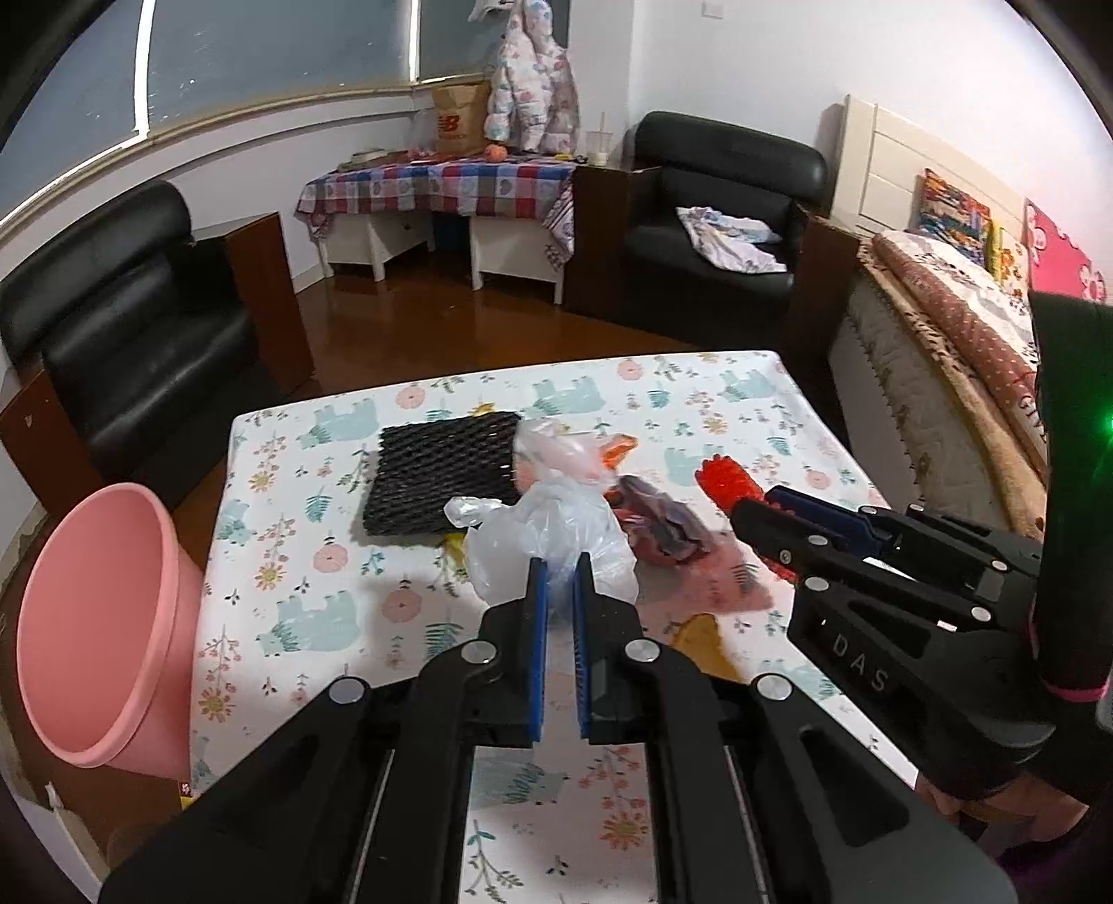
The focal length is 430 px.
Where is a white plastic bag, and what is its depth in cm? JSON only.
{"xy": [562, 519], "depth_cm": 12.8}
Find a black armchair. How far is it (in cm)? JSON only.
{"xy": [736, 171], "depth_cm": 129.9}
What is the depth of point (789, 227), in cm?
120.6
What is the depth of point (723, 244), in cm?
112.3
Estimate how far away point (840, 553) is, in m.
0.111
